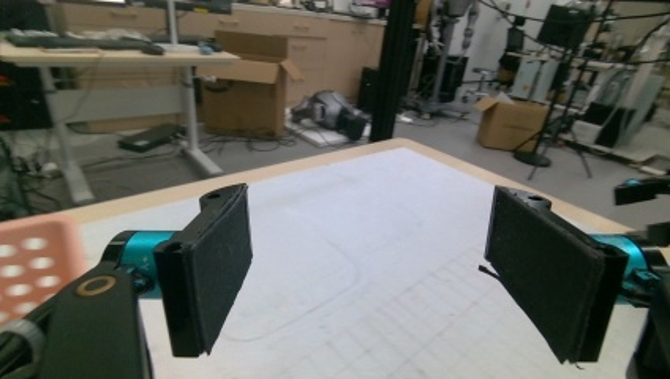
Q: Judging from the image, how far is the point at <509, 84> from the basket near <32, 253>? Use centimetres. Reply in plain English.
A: Between the point at <509, 84> and the basket near <32, 253>, the distance is 475.6 centimetres.
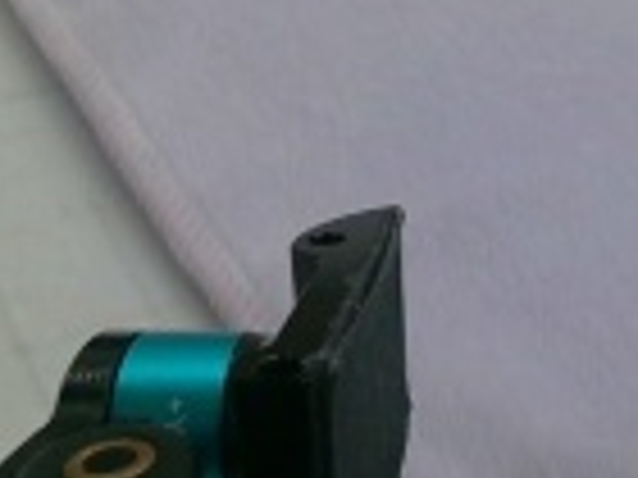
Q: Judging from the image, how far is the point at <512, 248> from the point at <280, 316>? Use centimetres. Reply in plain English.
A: Between the point at <512, 248> and the point at <280, 316>, the distance is 4.6 centimetres.
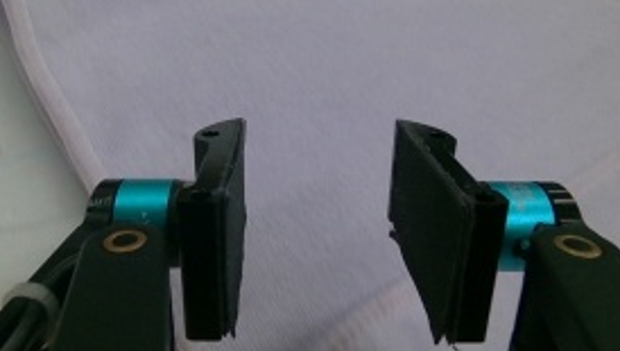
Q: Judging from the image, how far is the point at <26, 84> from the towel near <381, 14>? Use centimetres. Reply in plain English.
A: Between the point at <26, 84> and the towel near <381, 14>, the distance is 16.6 centimetres.
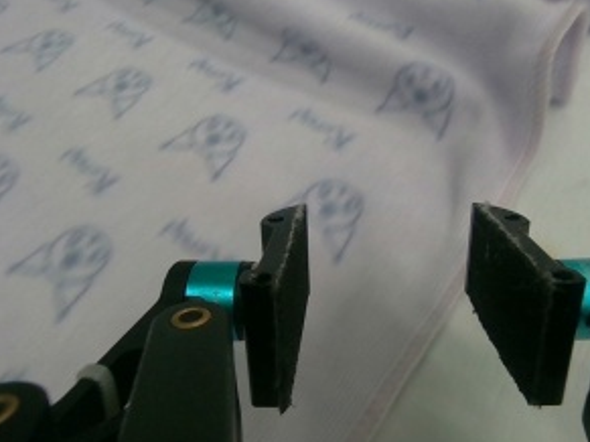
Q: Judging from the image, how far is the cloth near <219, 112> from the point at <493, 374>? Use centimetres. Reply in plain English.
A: Between the cloth near <219, 112> and the point at <493, 374>, the distance is 13.4 centimetres.
